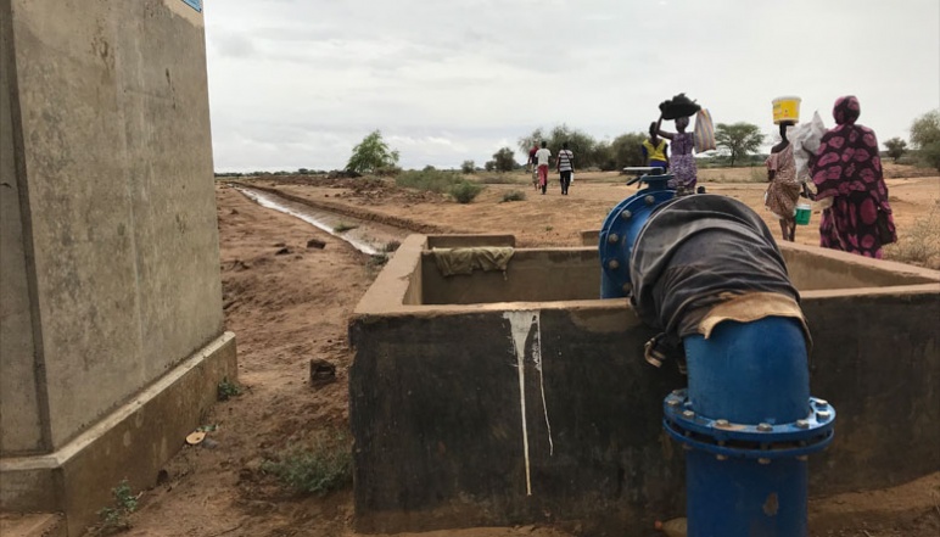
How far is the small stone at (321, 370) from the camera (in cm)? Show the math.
Endpoints: (318, 358), (318, 387)
True size ≈ 22.9 cm
Apparent size = 387 − 358 = 29 px
Focal length ≈ 700 px
Distance from the camera = focal length × true size / apparent size = 700 × 22.9 / 29 = 552.8 cm
